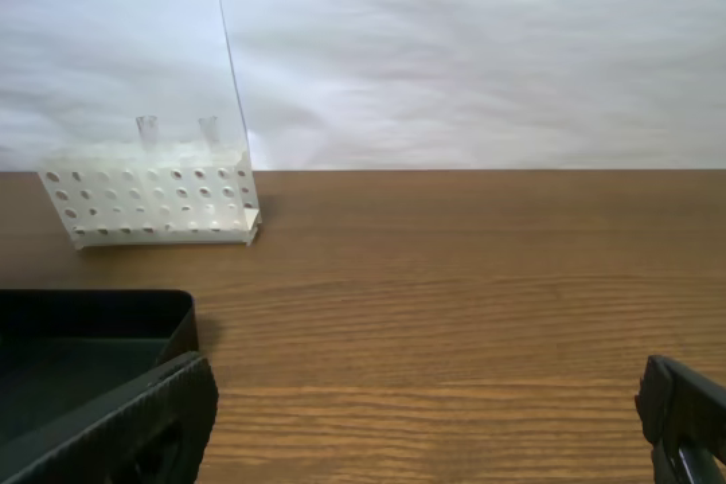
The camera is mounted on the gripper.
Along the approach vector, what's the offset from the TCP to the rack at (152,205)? Approximately 296 mm
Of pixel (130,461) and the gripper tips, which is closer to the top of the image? The gripper tips
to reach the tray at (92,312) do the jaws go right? No
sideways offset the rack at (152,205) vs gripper Left by 292 mm
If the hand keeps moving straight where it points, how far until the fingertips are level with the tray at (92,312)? Approximately 159 mm
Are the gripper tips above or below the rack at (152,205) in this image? Below
